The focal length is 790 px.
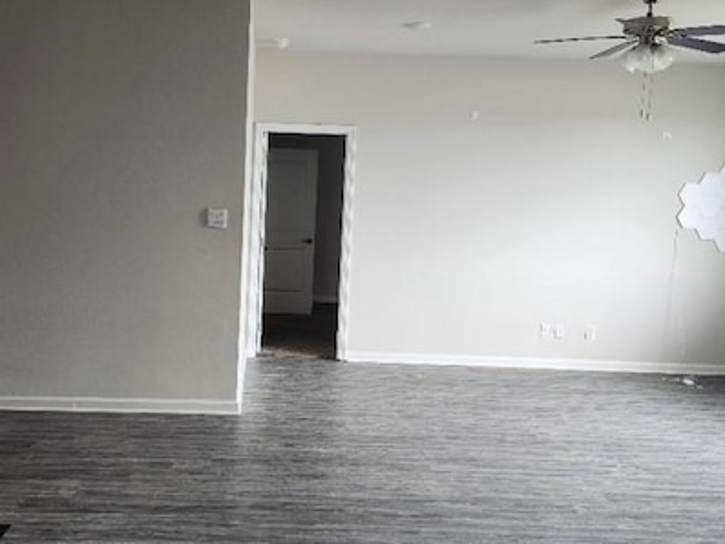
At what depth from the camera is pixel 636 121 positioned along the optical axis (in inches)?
284

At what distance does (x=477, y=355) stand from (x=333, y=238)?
3.94 metres

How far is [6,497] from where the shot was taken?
11.5 ft

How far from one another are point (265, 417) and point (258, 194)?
257 centimetres

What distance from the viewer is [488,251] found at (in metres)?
7.19

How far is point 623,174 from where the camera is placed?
724 centimetres

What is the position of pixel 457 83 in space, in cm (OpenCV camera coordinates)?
(82, -167, 706)

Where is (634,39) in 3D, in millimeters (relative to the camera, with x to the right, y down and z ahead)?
(1596, -1381, 4867)

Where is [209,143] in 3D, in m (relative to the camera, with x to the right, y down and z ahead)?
(-0.98, -0.82, 4.96)

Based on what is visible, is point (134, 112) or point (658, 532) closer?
point (658, 532)

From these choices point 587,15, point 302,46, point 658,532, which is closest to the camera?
point 658,532

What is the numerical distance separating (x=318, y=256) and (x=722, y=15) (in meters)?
6.27

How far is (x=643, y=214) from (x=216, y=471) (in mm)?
4837

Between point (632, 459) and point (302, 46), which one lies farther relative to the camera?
point (302, 46)

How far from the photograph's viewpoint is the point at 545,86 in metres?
7.12

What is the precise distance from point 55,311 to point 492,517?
9.73ft

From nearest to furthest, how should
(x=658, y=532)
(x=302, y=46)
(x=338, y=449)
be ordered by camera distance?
(x=658, y=532) < (x=338, y=449) < (x=302, y=46)

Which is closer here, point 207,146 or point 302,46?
point 207,146

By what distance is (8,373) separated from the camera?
489 cm

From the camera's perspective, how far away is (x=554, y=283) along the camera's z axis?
724 cm

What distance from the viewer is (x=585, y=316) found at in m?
7.28

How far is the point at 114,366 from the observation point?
16.4ft

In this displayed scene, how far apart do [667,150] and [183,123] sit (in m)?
4.46
